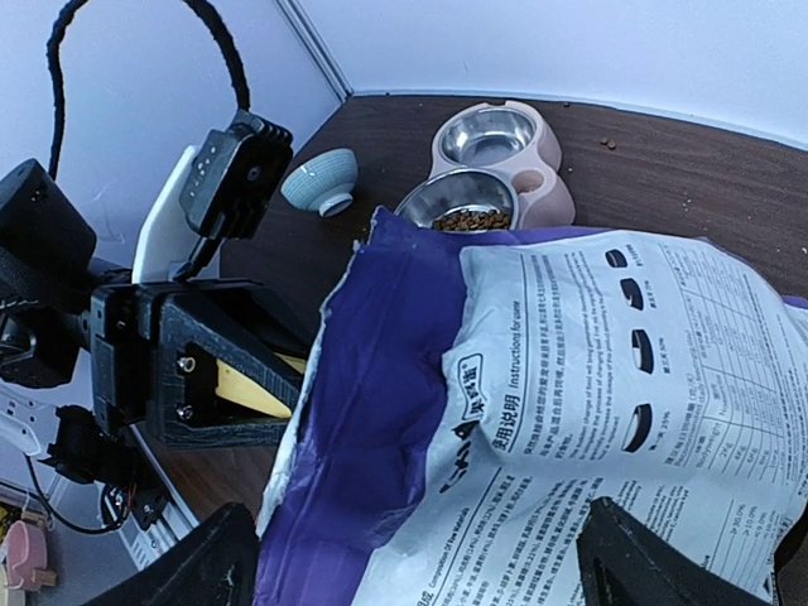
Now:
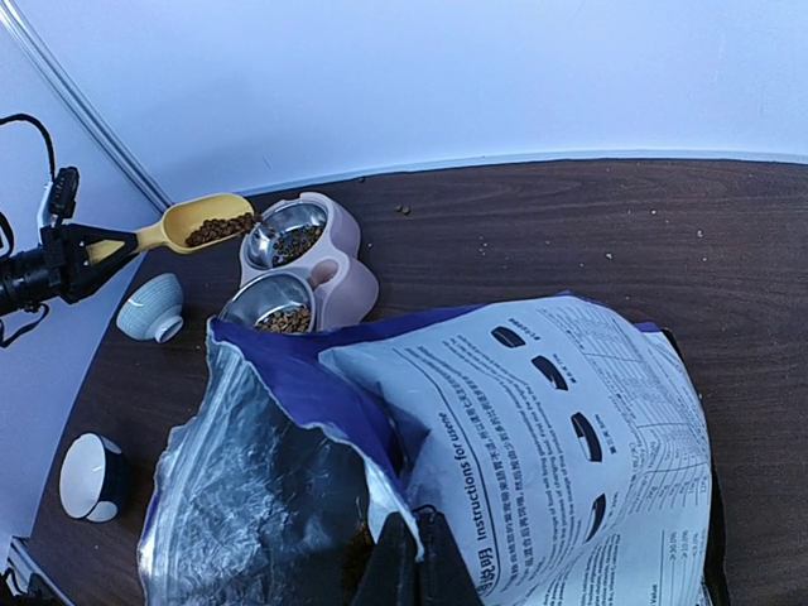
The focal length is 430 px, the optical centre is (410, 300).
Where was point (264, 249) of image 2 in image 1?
[460, 145]
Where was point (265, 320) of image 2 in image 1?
[451, 215]
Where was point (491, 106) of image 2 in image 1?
[714, 66]
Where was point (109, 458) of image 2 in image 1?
hidden
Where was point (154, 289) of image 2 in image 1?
[331, 161]
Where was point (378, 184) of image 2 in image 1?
[583, 113]
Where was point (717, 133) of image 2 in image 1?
out of view
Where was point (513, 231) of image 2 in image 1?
[717, 196]
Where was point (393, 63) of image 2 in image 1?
out of view
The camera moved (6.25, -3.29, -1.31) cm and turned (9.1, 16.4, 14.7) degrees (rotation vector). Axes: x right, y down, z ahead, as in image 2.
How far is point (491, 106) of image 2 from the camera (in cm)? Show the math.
Same point in image 1: (714, 66)
Lens distortion: too large to triangulate
Depth: about 50.2 cm
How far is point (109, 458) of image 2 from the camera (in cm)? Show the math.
Same point in image 1: hidden, so can't triangulate
Depth: about 39.1 cm
